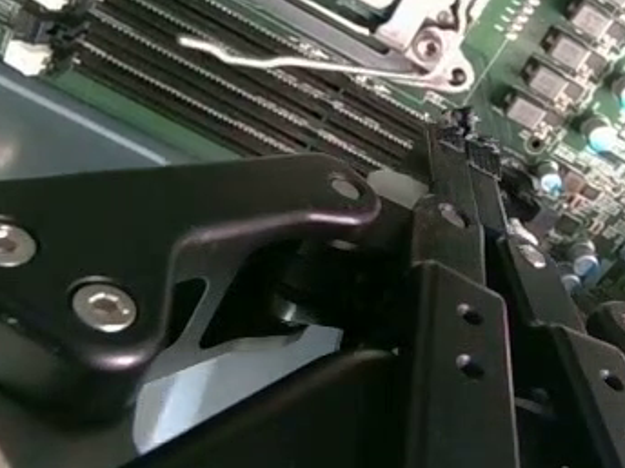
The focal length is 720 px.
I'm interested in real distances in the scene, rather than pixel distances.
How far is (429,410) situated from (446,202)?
58 mm

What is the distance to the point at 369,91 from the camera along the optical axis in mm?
208

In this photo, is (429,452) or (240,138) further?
(240,138)

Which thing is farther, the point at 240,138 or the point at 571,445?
the point at 240,138

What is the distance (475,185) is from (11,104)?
14.1cm

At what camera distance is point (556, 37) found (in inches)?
7.47

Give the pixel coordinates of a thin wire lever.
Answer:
(282, 62)

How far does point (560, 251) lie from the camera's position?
0.747 ft

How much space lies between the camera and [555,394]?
0.090m

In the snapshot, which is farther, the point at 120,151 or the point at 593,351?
the point at 120,151

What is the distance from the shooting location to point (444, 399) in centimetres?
7.5

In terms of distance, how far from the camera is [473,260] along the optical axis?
11.0cm

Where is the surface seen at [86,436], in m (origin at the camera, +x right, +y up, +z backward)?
(-0.022, -0.020, -0.073)

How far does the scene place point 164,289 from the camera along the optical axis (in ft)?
0.261

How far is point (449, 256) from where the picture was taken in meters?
0.108

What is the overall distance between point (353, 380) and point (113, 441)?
0.027 meters

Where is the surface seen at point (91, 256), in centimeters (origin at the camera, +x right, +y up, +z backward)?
(-2.3, -0.2, -8.0)
